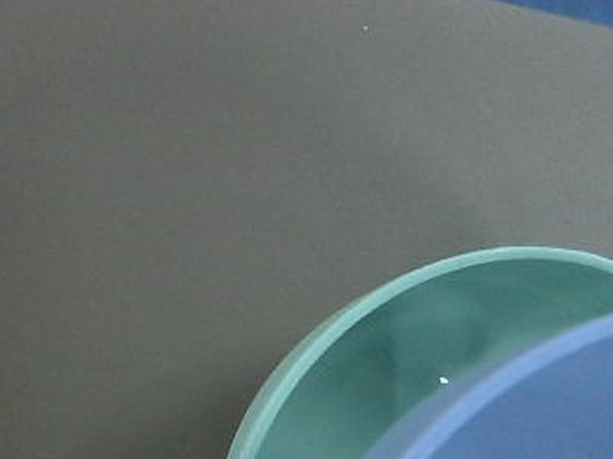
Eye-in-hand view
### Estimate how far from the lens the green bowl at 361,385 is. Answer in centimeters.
25.1 centimeters

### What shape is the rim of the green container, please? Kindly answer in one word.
Round

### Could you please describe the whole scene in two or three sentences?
A green bowl-like container and a blue one overlap in the lower right, both cut off by the edge of the photo. They are seen against a mostly bare, plain grey surface. A small patch of blue is visible in the top right corner.

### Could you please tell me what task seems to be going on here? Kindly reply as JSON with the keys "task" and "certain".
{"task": "possibly stacking or nesting a blue bowl-like container with a green one", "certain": false}

